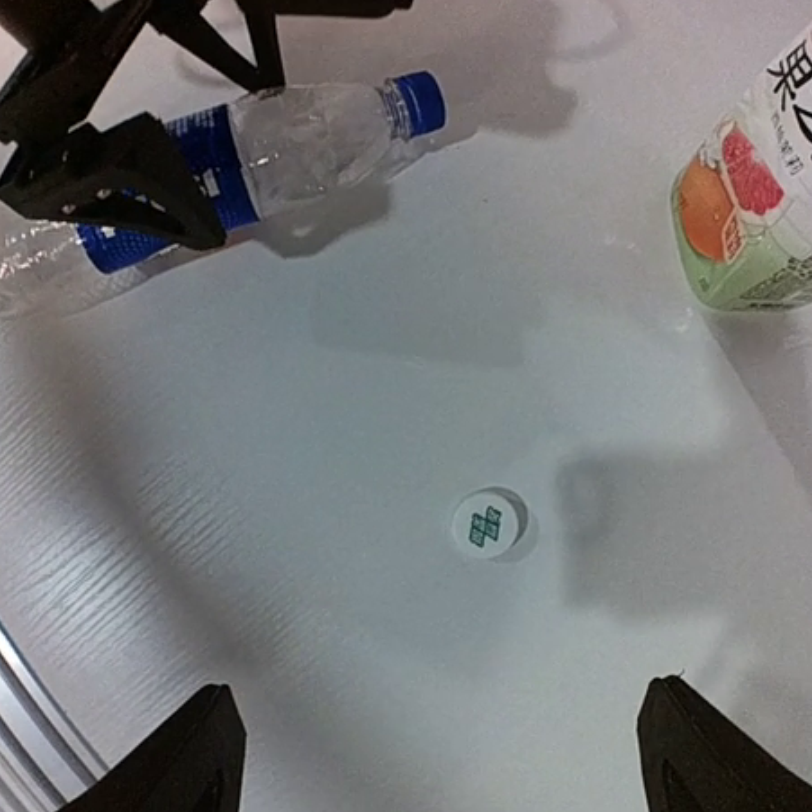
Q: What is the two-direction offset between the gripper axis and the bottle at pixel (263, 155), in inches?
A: 2.8 to the left, 3.3 up
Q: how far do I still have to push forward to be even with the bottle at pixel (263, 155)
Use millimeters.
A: 194
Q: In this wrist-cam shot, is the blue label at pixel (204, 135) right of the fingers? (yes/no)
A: no
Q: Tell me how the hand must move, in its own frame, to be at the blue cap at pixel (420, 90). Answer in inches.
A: 0.2 to the left, 4.3 up, 9.0 forward
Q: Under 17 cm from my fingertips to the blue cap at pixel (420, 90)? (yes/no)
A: no
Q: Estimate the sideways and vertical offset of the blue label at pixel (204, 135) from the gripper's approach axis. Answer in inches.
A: 3.7 to the left, 3.7 up
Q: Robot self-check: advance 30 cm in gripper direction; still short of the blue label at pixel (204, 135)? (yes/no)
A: no
